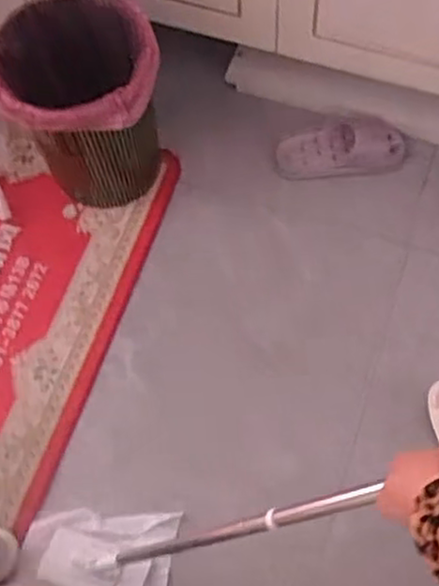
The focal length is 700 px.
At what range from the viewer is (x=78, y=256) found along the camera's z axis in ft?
4.498

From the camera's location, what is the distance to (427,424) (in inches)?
46.06

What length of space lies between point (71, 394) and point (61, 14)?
61.5cm

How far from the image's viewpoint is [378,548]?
3.503 feet

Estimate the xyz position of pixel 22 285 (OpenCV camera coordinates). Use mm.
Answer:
(-356, -11, 1327)

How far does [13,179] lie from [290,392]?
704 millimetres

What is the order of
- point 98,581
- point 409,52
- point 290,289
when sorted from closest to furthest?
point 98,581
point 409,52
point 290,289

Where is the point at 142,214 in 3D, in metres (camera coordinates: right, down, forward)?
(-0.145, -0.147, 1.384)

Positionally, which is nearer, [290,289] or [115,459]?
[115,459]

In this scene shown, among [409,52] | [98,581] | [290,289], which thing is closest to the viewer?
[98,581]

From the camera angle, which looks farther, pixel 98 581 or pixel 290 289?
pixel 290 289

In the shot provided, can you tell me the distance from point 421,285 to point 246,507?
1.721 ft

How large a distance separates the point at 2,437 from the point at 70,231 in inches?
16.14

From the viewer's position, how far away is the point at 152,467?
1160 mm

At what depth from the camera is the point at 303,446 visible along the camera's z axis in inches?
46.17

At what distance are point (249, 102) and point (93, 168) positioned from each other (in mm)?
358

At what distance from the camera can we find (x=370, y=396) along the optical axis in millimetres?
1182

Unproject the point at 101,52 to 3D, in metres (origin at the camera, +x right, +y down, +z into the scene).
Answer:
(-0.197, -0.408, 1.261)

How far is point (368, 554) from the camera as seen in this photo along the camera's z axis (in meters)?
1.069

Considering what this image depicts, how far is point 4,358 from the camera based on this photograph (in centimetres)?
126.6

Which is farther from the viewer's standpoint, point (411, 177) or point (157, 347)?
point (411, 177)

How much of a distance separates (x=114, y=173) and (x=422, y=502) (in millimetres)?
1061

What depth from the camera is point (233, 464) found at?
1.167 metres
